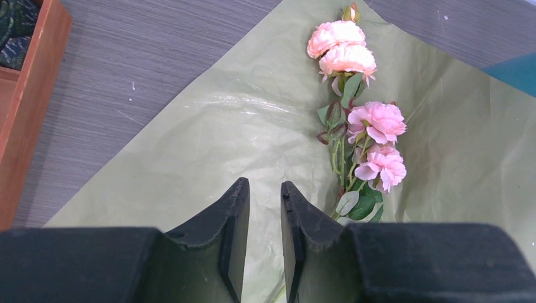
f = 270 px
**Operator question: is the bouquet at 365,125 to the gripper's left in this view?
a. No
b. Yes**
a. No

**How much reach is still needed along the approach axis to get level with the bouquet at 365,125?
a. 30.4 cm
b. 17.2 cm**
b. 17.2 cm

